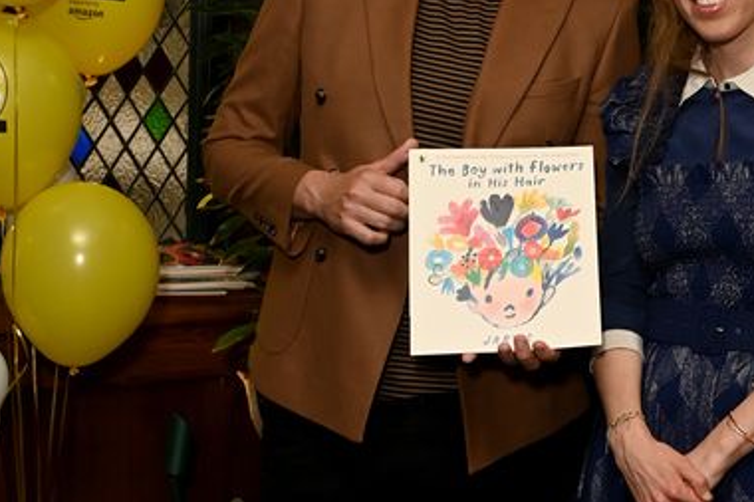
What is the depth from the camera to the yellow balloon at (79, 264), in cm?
278.9
